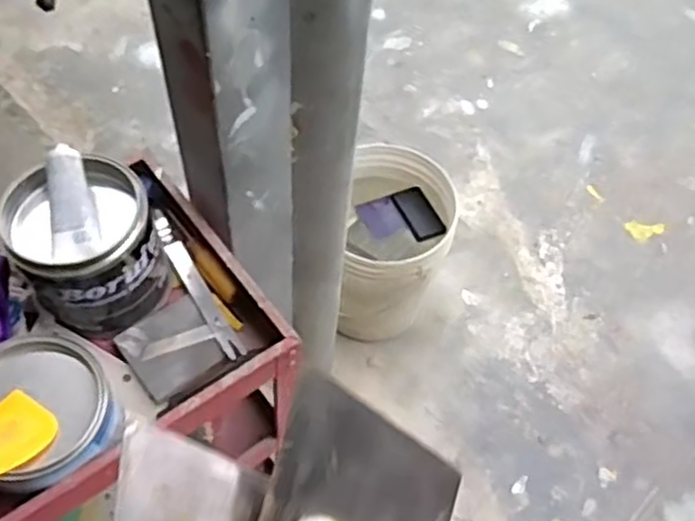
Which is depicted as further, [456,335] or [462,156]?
[462,156]

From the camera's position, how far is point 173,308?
2.859 ft

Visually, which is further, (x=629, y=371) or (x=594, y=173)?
(x=594, y=173)

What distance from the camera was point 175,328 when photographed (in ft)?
2.82

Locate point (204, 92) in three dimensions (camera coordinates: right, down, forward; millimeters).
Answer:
(-141, -165, 713)

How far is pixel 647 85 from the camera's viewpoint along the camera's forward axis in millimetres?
2204

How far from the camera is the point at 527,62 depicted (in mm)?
2117

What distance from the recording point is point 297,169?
94.8cm

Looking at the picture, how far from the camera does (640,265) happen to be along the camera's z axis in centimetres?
174.3

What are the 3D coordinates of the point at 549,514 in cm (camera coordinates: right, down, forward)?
(41.7, 52.4, 144.3)

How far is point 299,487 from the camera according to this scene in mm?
282

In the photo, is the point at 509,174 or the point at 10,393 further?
the point at 509,174

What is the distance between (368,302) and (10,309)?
2.742 feet

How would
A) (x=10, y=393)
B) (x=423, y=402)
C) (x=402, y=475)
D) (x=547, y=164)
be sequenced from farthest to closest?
(x=547, y=164), (x=423, y=402), (x=10, y=393), (x=402, y=475)

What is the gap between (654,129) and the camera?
2.15m

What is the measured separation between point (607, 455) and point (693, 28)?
142.1 centimetres

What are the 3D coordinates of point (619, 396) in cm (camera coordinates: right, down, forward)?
(60.4, 30.3, 156.2)

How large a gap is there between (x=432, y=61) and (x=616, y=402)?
3.694 feet

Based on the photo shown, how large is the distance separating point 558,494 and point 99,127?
1463 millimetres

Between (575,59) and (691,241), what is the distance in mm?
787

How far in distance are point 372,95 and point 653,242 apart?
34.03 inches

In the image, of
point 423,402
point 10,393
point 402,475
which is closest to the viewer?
point 402,475

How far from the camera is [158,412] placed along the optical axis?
805mm
